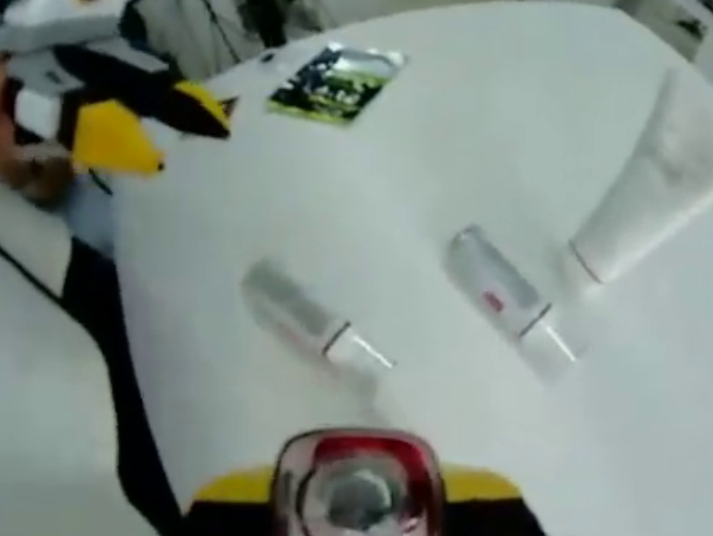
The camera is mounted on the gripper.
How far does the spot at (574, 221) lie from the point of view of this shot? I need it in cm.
26.7

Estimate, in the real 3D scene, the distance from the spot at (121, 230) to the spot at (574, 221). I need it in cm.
45.1

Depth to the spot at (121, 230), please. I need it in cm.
32.0

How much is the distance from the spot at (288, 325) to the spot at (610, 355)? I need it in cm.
24.6

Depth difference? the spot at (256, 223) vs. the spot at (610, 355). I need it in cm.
8.1

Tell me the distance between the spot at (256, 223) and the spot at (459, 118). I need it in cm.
22.7

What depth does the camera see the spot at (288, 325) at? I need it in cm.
22.9

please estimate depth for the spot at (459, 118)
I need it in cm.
33.0

